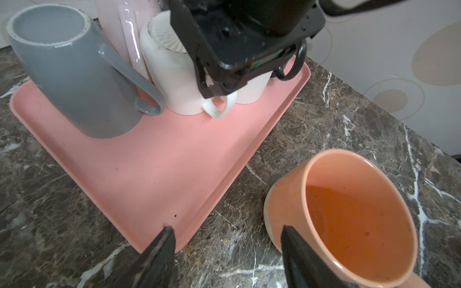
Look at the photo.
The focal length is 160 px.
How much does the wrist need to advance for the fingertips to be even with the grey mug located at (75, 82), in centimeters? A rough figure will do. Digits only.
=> 9
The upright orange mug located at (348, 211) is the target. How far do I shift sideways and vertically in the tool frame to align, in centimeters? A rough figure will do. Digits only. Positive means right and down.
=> (13, 5)
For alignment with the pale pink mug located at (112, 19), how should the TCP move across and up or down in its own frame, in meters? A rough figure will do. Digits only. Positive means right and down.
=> (-0.13, -0.12)
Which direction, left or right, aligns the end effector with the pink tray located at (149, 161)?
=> left
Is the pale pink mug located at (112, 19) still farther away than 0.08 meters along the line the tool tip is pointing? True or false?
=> true
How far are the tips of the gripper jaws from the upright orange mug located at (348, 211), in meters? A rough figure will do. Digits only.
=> 0.15
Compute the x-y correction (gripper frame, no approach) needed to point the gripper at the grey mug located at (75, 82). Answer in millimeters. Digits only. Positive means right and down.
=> (-130, -70)
